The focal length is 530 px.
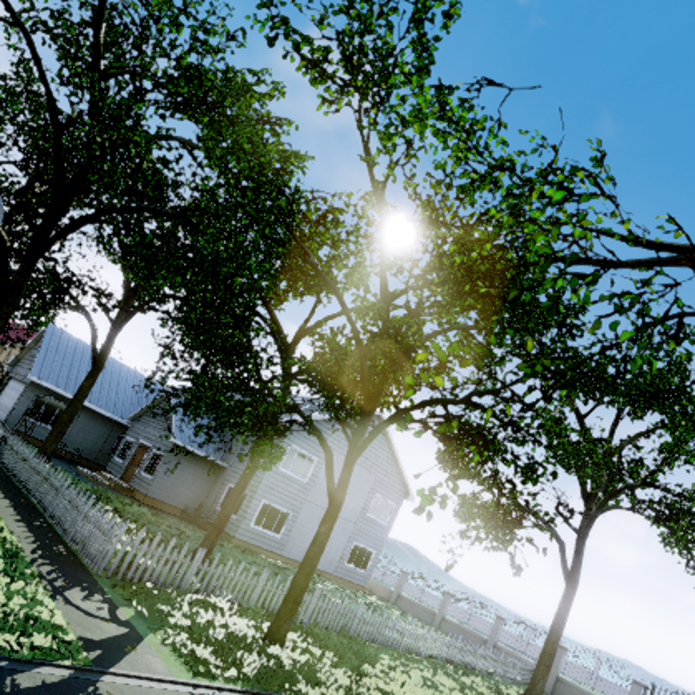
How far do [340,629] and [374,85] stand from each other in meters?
13.8

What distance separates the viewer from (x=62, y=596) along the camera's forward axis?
27.8 ft

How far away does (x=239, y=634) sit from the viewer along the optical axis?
405 inches

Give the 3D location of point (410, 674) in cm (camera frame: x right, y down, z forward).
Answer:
(176, 914, 1369)

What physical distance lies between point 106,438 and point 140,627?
84.5ft

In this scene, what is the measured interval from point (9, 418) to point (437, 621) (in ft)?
83.4

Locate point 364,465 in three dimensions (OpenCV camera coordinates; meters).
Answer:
(0.98, 6.76, 29.17)

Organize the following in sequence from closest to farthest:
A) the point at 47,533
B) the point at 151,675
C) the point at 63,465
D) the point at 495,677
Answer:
the point at 151,675 → the point at 47,533 → the point at 495,677 → the point at 63,465

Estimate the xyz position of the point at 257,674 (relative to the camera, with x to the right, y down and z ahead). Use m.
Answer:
(-1.56, 5.71, 8.67)

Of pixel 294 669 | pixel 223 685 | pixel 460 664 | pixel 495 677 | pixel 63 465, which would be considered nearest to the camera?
pixel 223 685

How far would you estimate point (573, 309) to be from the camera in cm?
1079

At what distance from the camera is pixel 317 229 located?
1361 cm

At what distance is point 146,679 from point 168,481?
20.2m

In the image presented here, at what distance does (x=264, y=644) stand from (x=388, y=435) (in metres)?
20.1

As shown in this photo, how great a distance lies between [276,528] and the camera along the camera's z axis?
2556cm

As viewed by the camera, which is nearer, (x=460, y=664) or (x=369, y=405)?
(x=369, y=405)

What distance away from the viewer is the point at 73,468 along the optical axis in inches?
1067

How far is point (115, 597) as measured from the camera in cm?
958

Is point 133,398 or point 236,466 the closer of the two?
point 236,466

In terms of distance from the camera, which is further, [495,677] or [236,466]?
[236,466]

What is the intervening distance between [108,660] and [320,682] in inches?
172

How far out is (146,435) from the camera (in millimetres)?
28597

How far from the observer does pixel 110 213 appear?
51.2 ft
